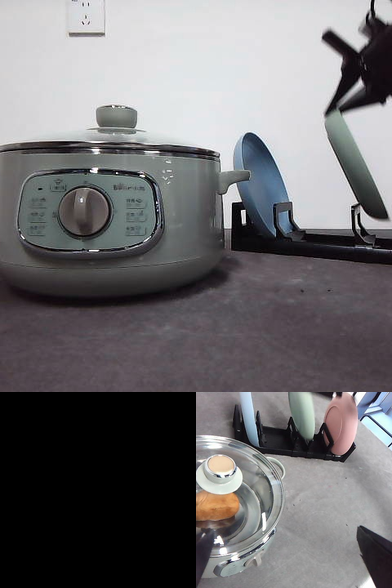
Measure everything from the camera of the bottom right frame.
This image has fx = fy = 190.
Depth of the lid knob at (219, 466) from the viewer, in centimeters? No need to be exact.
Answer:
Around 29 centimeters.
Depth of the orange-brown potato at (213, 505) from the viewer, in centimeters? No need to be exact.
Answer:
Around 36 centimeters.
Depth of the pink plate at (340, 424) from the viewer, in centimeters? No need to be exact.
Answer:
Around 60 centimeters.
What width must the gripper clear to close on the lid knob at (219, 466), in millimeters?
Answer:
roughly 60 millimeters
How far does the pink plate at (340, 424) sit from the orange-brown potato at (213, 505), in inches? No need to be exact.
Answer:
I'd say 17 inches.
